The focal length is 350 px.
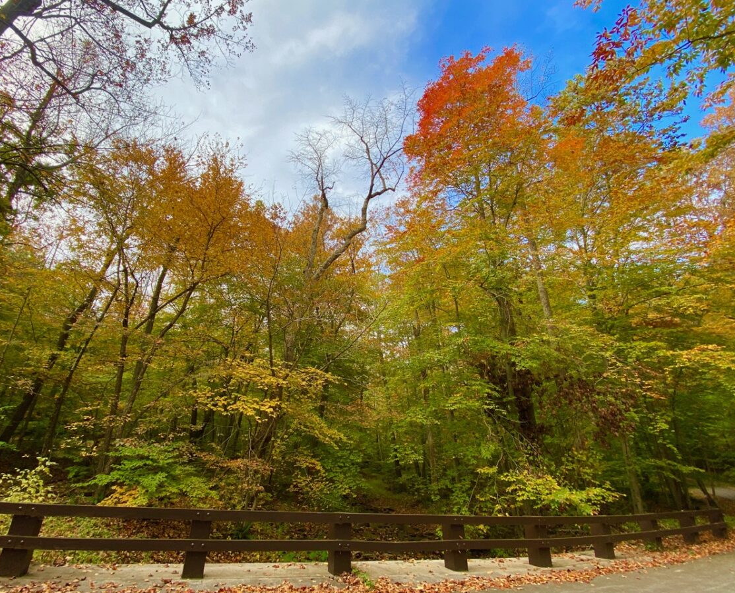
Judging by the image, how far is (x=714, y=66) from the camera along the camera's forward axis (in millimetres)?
4442

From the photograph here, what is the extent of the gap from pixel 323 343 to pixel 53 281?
7847mm

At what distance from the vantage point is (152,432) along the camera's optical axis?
9.75m

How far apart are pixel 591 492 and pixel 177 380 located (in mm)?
9824

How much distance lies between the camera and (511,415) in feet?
33.0

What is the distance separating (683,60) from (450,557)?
748 centimetres

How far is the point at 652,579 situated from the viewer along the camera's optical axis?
5763 mm

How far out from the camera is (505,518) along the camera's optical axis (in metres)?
5.59

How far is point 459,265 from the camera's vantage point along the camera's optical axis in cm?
1094

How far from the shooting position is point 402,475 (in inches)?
624

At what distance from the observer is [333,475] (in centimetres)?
1078

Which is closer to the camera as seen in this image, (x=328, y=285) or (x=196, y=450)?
(x=196, y=450)

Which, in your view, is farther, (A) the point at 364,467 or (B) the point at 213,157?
(A) the point at 364,467

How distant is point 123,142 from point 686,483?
22.0 metres

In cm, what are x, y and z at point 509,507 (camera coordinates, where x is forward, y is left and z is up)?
(977, -388, -577)

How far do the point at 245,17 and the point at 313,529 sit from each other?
12.9 m

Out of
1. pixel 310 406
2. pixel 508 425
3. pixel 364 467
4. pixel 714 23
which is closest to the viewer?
pixel 714 23

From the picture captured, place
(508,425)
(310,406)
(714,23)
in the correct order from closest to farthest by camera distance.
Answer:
(714,23), (310,406), (508,425)

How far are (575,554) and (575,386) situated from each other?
139 inches

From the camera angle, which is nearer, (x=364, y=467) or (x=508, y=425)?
(x=508, y=425)

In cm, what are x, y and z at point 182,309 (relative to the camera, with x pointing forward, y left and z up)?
(942, 509, -35)

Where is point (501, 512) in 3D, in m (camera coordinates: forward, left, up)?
(10.02, -3.74, -6.06)

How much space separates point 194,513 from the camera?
3.78m
